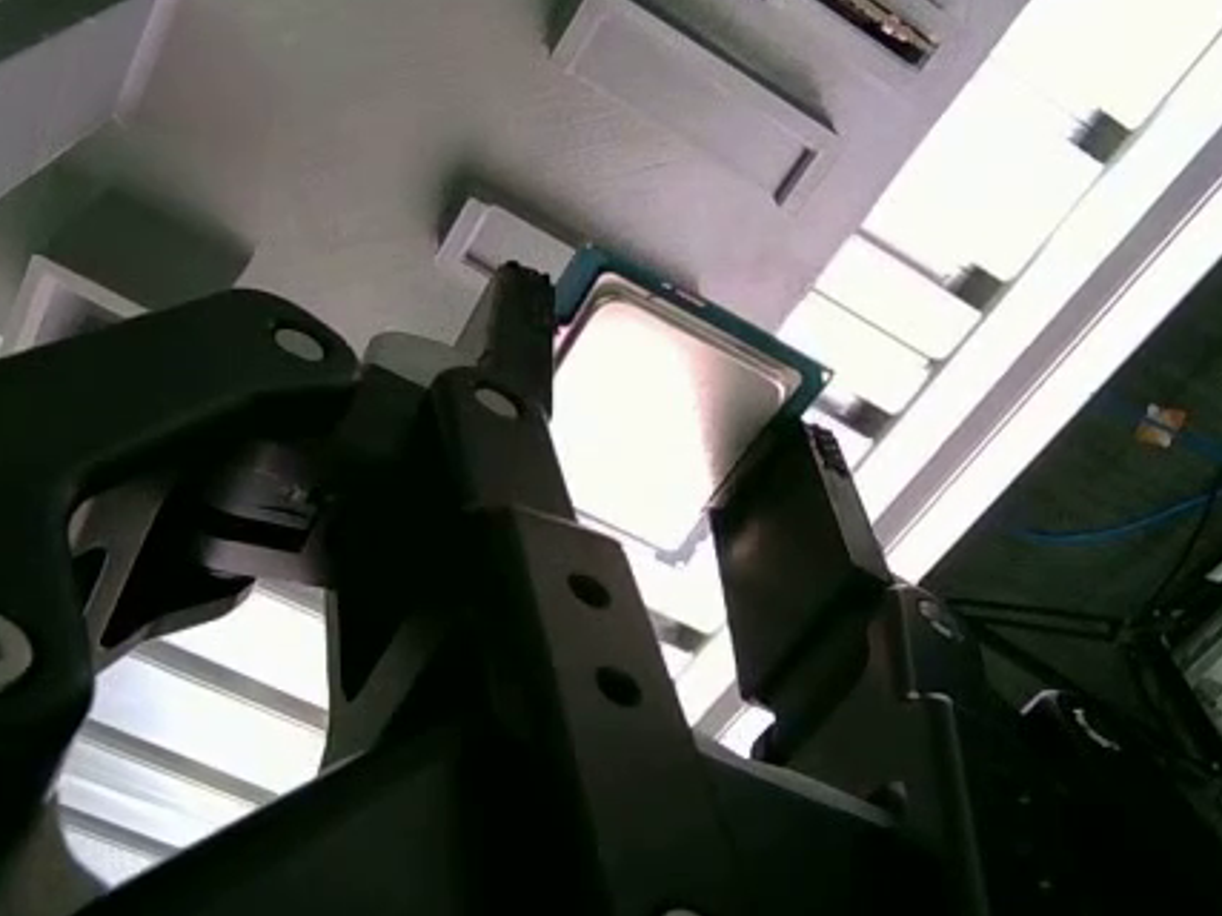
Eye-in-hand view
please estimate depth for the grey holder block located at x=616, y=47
8.4 inches.
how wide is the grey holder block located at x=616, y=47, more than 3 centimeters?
no
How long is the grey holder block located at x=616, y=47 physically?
It comes to about 2.3 inches.
